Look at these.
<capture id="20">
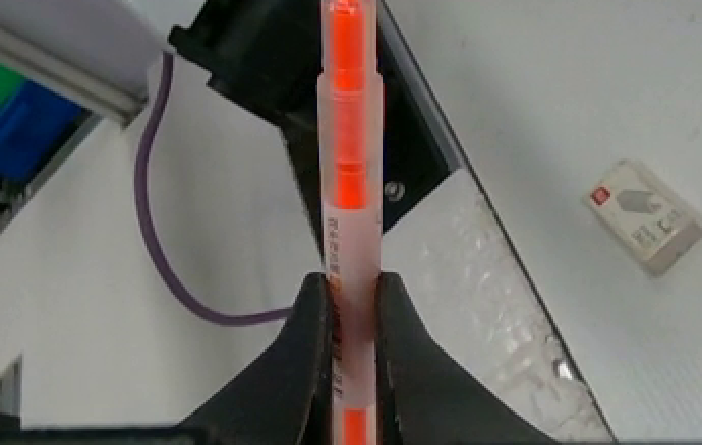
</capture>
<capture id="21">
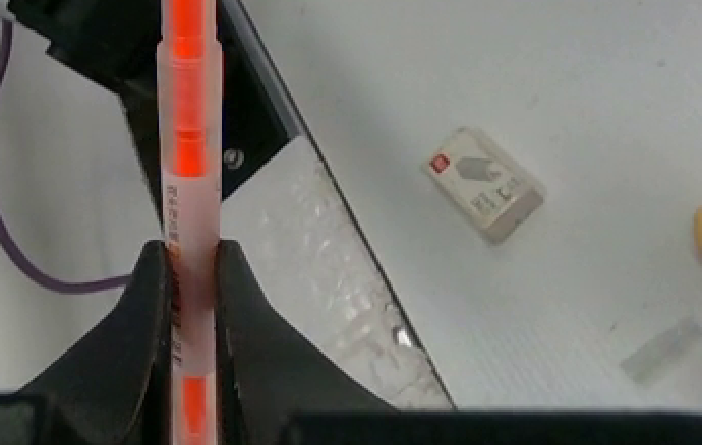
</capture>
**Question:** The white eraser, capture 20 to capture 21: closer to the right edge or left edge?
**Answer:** left edge

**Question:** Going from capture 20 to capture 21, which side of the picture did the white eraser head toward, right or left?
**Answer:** left

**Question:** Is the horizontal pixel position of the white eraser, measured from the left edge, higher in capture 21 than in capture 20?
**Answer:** no

